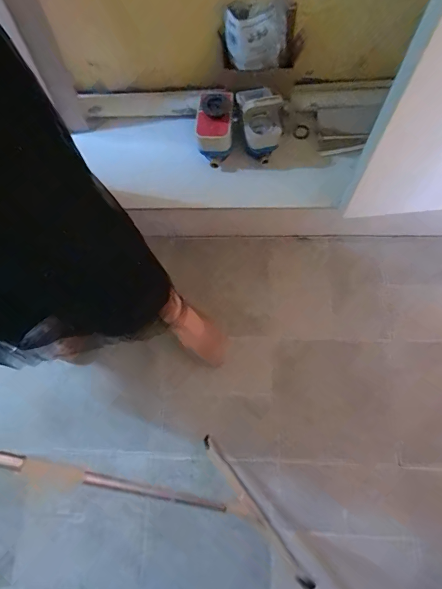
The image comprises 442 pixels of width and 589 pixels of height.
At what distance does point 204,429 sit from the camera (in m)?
0.920

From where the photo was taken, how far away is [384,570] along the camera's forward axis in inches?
31.50

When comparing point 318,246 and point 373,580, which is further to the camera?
point 318,246

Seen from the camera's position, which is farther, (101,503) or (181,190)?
(181,190)

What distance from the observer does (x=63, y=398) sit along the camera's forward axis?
91.1 centimetres

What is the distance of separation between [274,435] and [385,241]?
1.957ft

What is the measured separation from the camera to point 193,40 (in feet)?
3.044

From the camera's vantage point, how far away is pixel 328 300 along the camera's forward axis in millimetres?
1001

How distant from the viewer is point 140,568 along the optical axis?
2.716 ft

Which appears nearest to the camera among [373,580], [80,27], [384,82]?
[373,580]

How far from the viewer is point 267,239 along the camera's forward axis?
3.396 feet

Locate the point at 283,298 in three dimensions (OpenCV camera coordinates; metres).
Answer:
(0.170, 0.011, 1.012)

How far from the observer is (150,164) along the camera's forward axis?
1105 millimetres

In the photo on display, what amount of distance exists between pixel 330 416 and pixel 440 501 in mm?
279

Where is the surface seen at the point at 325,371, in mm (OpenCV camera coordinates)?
(261, 193, 933)

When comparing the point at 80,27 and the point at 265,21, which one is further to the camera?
the point at 80,27

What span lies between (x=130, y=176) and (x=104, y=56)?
0.312m

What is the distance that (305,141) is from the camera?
1.000m

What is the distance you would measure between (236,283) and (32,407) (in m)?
0.587

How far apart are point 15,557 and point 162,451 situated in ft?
1.333

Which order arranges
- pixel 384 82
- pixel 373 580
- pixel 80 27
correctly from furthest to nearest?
pixel 80 27 → pixel 384 82 → pixel 373 580

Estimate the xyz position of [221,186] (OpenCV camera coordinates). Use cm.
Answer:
(0.1, -30.7, 106.1)

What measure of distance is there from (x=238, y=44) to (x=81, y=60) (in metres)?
0.459
